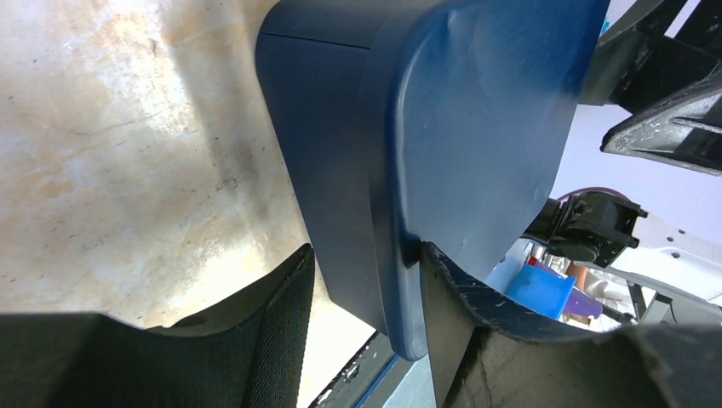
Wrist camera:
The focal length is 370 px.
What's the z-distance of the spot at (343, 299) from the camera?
about 21.0 centimeters
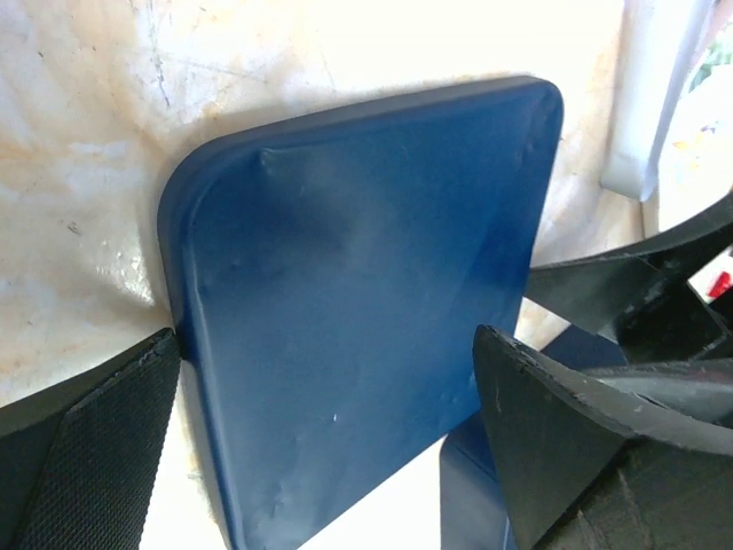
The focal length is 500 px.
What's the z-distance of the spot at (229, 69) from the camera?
about 12.9 centimeters
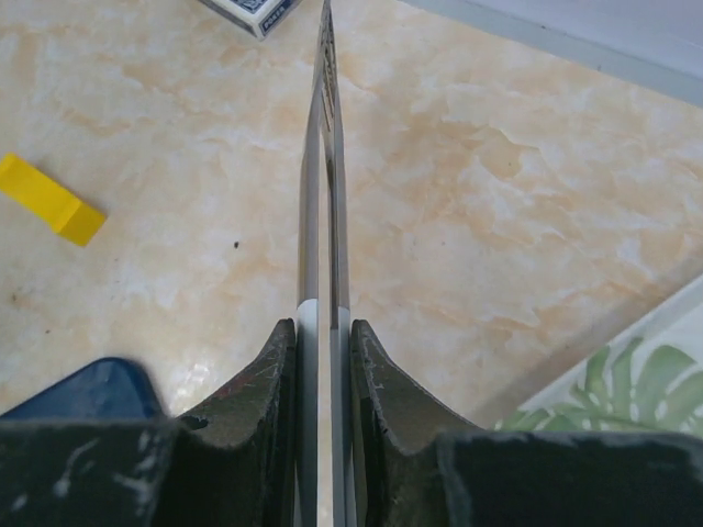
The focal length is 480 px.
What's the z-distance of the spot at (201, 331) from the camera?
about 27.6 centimeters
